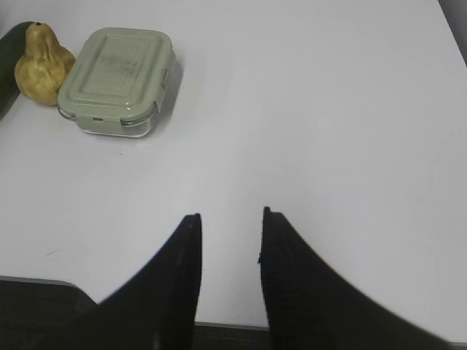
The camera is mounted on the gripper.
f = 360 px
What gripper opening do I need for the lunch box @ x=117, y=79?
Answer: Approximately 4.1 inches
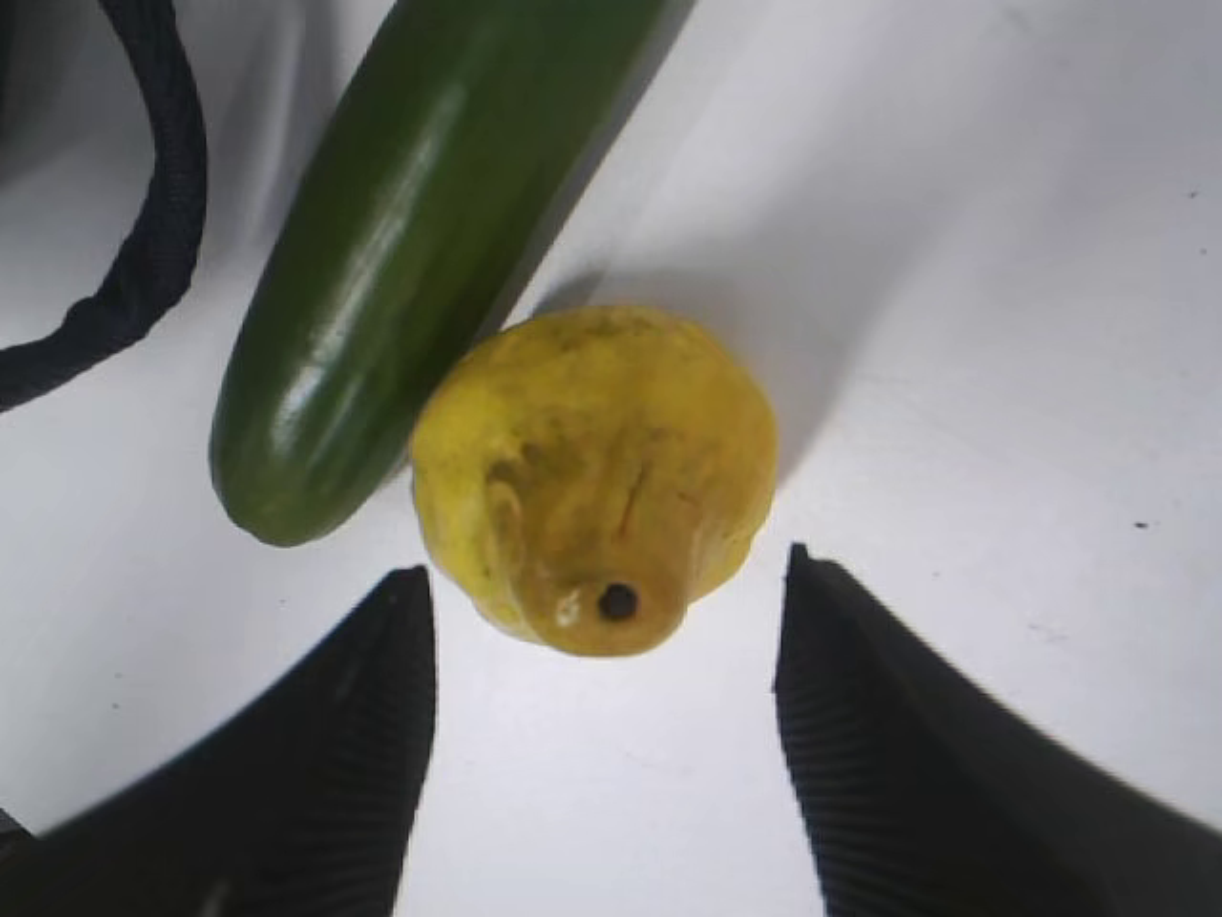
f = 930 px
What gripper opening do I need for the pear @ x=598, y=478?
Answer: Approximately 2.6 inches
